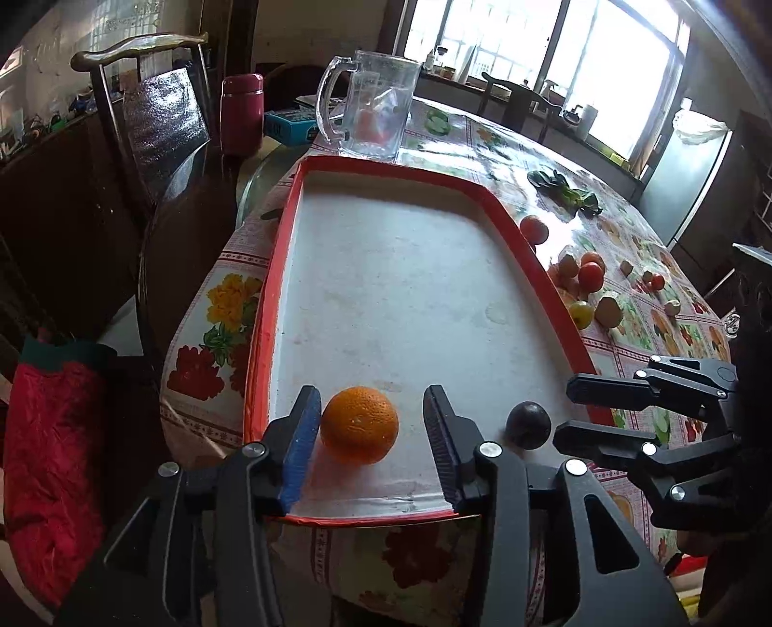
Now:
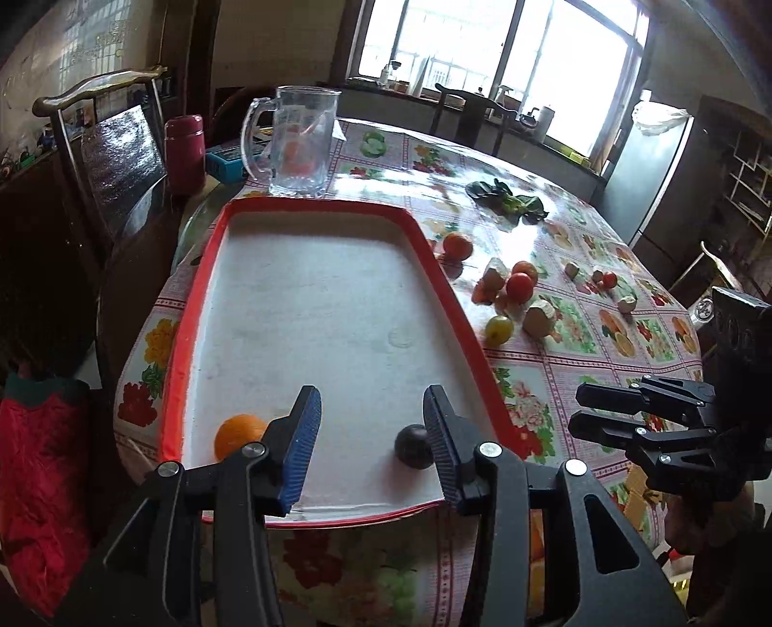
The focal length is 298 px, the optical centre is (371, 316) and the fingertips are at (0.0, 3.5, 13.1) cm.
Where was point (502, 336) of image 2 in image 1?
[583, 322]
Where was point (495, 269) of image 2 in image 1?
[571, 256]
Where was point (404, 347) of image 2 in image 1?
[501, 323]
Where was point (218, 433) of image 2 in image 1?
[328, 406]
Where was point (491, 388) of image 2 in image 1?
[586, 370]
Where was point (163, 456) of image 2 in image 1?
[246, 432]
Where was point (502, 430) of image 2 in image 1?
[595, 413]
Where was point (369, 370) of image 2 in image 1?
[471, 345]
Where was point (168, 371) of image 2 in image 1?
[254, 330]
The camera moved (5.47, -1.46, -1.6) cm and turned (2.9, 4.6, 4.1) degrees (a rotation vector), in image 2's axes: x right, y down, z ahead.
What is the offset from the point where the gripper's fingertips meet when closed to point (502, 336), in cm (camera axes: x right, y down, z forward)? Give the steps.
Same point in image 1: (583, 322)
Lens distortion: too large to triangulate
Estimated depth ≈ 24.5 cm
Right of the camera ≈ 11.5 cm
Down from the camera ≈ 1.8 cm
Offset = (right, down, depth) - fingertips = (11.5, 1.8, 24.5) - (0.0, 3.5, 13.1) = (11.5, -1.7, 11.4) cm
Would the fingertips close on that exact spot? no
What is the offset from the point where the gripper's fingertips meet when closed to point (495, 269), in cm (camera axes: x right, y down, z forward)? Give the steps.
Same point in image 1: (571, 256)
Lens distortion: too large to triangulate
Estimated depth ≈ 29.6 cm
Right of the camera ≈ 13.2 cm
Down from the camera ≈ -5.0 cm
Offset = (right, down, depth) - fingertips = (13.2, -5.0, 29.6) - (0.0, 3.5, 13.1) = (13.2, -8.5, 16.5) cm
Would the fingertips close on that exact spot? no
